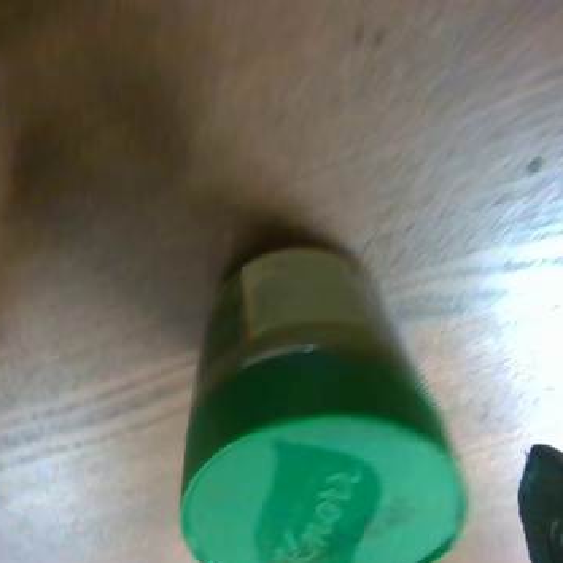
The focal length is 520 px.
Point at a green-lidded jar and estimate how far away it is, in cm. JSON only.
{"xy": [323, 492], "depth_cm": 11.4}
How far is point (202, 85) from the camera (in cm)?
15.2
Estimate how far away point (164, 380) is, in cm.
20.4
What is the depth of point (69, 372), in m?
0.202
